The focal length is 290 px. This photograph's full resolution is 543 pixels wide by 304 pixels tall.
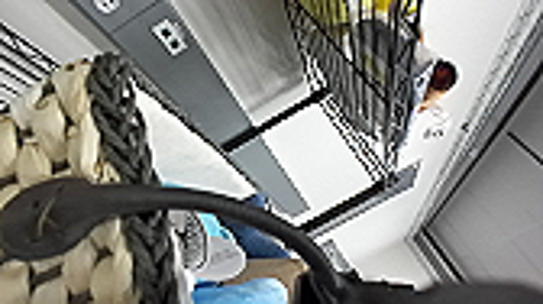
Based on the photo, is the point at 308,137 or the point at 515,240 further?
the point at 515,240

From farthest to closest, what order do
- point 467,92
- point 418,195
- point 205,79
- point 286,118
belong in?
point 418,195
point 467,92
point 286,118
point 205,79

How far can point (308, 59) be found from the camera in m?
0.767

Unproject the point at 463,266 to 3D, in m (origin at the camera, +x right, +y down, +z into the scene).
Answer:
(2.682, 1.460, 3.939)

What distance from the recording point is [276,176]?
45.96 inches

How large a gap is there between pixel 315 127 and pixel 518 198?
233.1 cm

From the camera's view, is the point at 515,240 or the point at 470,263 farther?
the point at 470,263

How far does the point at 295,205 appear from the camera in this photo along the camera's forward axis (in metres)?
1.482

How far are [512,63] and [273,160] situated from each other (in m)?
1.086

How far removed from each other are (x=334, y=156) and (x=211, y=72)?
794 millimetres

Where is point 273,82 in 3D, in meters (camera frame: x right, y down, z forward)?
(0.015, -0.219, 0.816)

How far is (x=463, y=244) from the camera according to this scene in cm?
359.5

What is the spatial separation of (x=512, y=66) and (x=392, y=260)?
377.7 centimetres

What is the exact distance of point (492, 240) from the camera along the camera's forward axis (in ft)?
9.808

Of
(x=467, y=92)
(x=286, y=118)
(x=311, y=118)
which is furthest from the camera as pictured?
(x=467, y=92)

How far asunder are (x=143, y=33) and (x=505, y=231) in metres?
3.438

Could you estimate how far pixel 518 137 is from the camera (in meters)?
2.003

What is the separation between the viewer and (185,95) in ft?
2.220

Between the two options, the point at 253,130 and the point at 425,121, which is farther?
the point at 425,121

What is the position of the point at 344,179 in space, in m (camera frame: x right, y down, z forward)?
(0.413, 0.105, 1.565)

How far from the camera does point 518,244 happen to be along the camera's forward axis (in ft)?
8.725

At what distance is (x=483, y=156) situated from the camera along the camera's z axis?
8.104 ft

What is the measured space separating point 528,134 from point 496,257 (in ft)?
6.063
